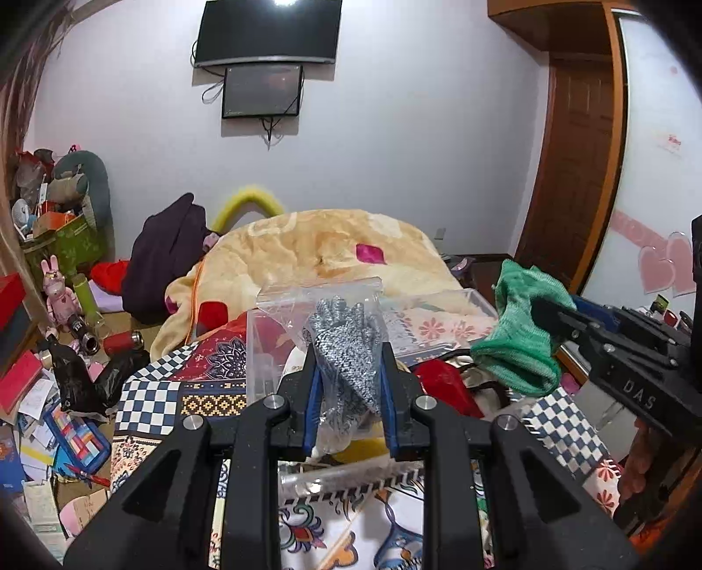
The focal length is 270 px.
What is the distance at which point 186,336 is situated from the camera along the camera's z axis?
469 mm

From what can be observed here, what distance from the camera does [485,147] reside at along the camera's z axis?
62.58 inches

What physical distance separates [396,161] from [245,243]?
1.149 metres

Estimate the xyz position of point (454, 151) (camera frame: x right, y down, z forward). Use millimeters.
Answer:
(688, -881, 1552)

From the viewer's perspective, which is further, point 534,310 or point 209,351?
point 209,351

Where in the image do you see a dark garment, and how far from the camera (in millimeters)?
[162, 259], 619 millimeters

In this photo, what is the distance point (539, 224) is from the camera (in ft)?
5.955

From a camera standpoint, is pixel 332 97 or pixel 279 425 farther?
pixel 332 97

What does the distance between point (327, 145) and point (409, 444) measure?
1514mm

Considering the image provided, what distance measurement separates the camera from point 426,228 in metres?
1.818

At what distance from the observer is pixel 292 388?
8.8cm

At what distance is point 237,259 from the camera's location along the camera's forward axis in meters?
0.679

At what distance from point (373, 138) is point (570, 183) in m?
1.522

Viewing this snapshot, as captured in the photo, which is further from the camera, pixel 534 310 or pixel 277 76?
pixel 277 76

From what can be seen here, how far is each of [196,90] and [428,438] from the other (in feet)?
5.230

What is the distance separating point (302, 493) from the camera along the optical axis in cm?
15.0

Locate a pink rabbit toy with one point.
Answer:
(59,294)

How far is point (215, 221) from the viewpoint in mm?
1365

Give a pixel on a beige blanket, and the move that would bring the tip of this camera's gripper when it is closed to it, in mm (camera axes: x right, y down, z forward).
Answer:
[325, 250], offset (-71, -124, 598)

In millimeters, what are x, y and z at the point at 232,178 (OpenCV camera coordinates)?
(-640, -567, 1279)
